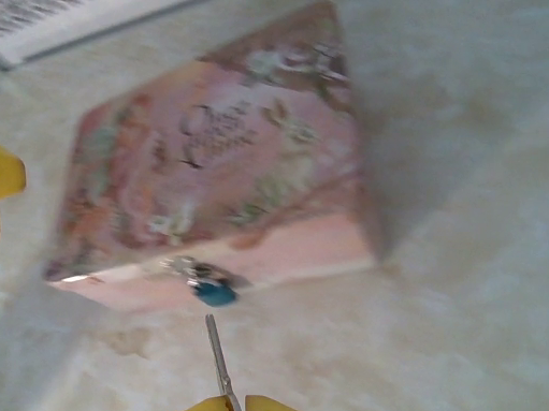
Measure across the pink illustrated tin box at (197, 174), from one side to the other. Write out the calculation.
Actual size: about 19.6 cm
Opposite edges: (171, 72), (231, 301)
Apparent size = sqrt((231 - 171)^2 + (301 - 72)^2) = 237 px
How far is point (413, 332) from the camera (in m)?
0.26
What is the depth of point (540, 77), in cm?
28.6
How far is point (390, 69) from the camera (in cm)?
35.0
